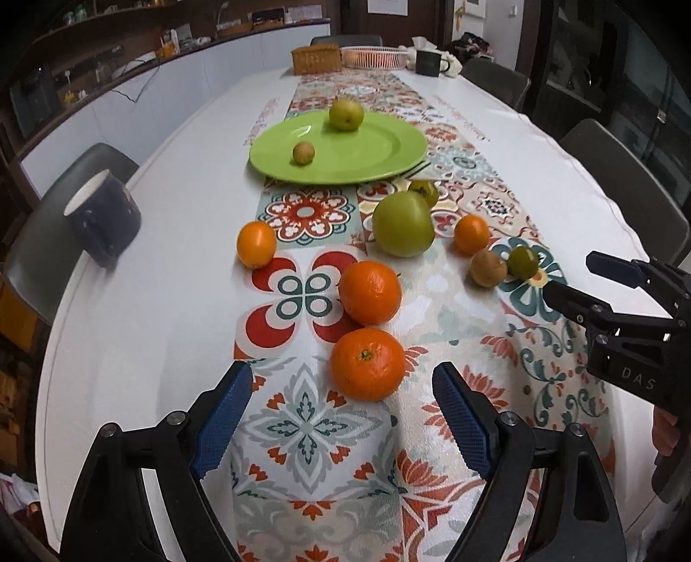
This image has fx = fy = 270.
The camera sees the green plate at (x=380, y=159) at a depth of 27.9 centimeters.
The camera sees the green apple at (x=402, y=224) at a depth of 17.3 centimeters.
The camera sees the yellow-green pear at (x=346, y=114) at a depth of 29.8 centimeters.
The camera sees the small brown fruit at (x=303, y=152) at a depth of 26.3 centimeters.
The camera sees the spot at (x=180, y=354) at a depth of 16.7 centimeters.
The camera sees the spot at (x=200, y=301) at a depth of 19.2 centimeters.
